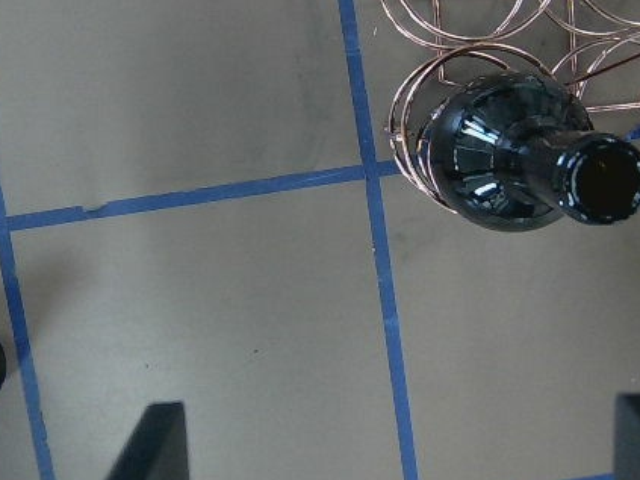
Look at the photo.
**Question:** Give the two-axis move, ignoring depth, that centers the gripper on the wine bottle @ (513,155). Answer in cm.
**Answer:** Lining the jaws up with the wine bottle @ (513,155) requires a translation of 5.3 centimetres right and 4.8 centimetres up.

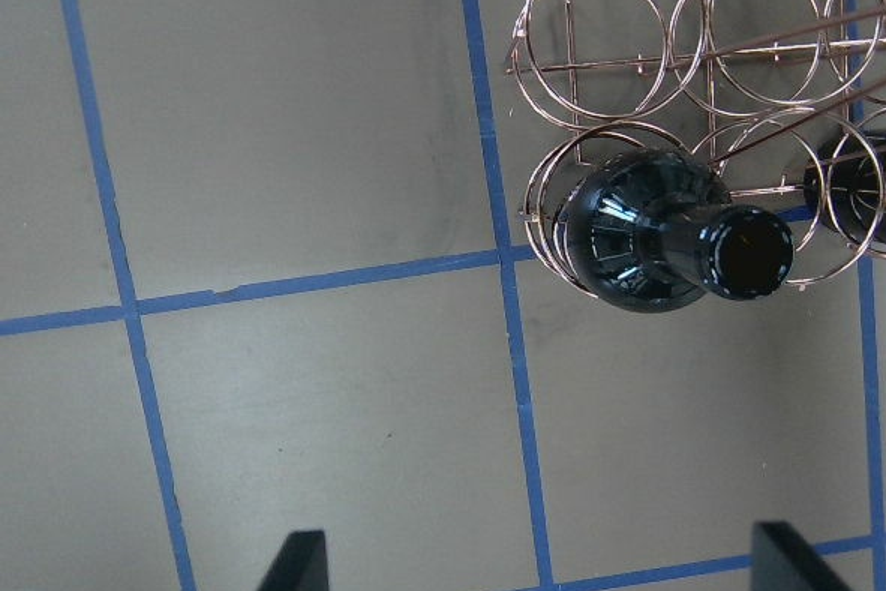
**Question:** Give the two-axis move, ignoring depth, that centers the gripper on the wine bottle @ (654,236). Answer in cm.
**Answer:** Lining the jaws up with the wine bottle @ (654,236) requires a translation of 5.1 centimetres right and 6.8 centimetres up.

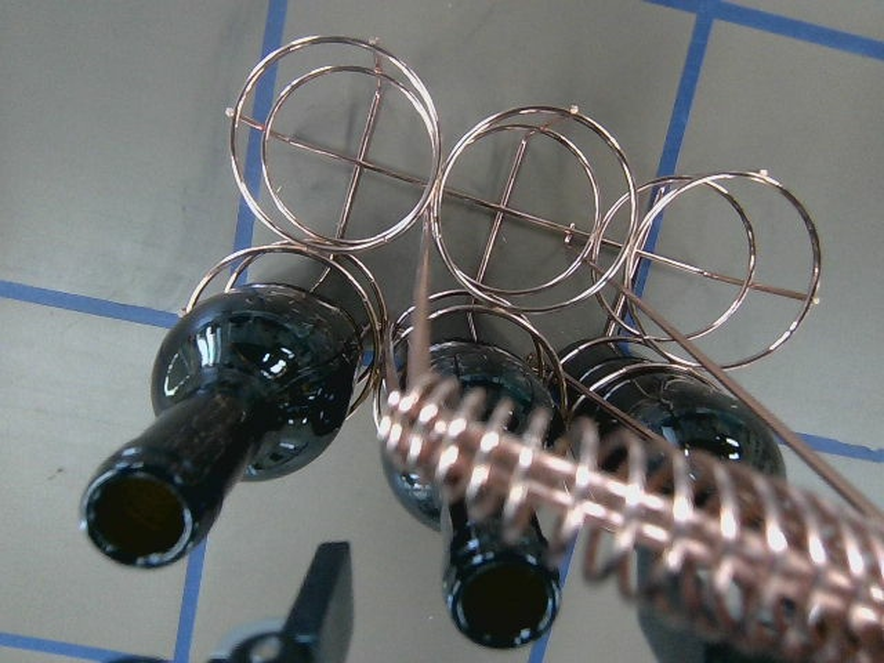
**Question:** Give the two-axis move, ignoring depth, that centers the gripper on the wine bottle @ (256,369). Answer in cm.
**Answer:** Lining the jaws up with the wine bottle @ (256,369) requires a translation of 7.6 centimetres left and 4.1 centimetres up.

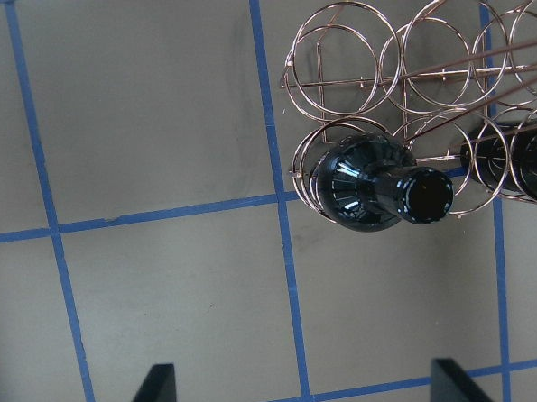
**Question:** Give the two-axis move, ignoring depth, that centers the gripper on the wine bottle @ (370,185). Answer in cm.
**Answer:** Lining the jaws up with the wine bottle @ (370,185) requires a translation of 5.0 centimetres right and 6.9 centimetres up.

